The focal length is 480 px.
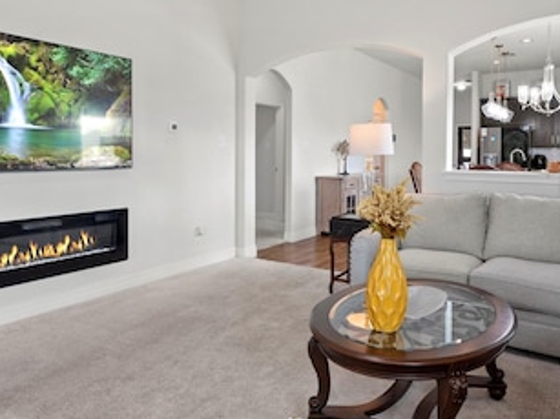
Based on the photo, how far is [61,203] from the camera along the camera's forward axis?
3.78m

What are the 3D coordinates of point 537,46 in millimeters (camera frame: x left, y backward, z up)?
(-3833, -6859, 2456)

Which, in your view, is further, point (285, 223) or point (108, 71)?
point (285, 223)

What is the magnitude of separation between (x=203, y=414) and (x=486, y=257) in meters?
2.19

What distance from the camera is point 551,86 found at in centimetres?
518

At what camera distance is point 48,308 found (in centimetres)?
375

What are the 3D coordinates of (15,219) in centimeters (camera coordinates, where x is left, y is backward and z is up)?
(191, -348, -5)

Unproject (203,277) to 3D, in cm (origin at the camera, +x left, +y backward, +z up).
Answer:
(74, -471, -63)

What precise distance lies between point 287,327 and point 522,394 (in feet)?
4.85

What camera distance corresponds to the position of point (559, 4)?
354cm

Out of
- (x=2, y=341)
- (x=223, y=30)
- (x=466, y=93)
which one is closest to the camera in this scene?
(x=2, y=341)

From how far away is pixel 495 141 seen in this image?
371 inches

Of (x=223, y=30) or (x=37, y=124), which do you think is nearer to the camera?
(x=37, y=124)

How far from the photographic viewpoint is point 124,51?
13.5 ft

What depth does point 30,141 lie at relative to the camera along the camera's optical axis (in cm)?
345

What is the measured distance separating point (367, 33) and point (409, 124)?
636cm

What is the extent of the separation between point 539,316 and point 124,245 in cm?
321

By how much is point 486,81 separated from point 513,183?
6881 mm

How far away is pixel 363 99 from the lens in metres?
8.48

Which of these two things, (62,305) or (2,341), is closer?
(2,341)

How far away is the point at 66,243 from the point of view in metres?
3.83

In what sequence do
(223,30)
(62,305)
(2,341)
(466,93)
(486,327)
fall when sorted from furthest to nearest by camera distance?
(466,93) > (223,30) > (62,305) > (2,341) > (486,327)

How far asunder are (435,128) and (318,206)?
132 inches
